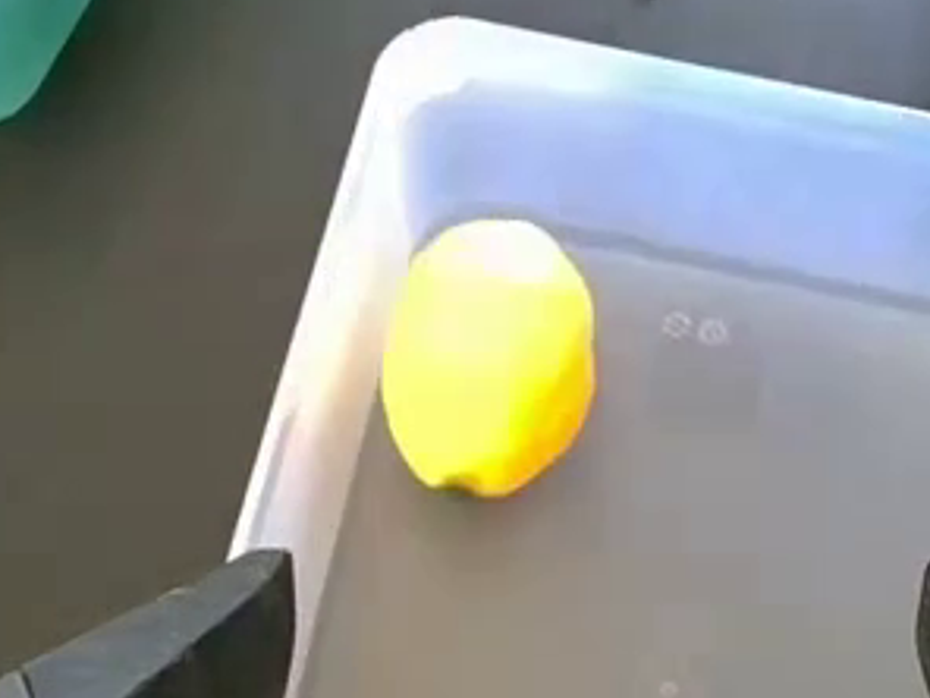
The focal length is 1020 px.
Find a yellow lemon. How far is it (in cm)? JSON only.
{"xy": [491, 322], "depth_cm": 22.2}
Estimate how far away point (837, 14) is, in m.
0.32
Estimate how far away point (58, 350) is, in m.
0.26
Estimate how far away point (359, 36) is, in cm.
30.4
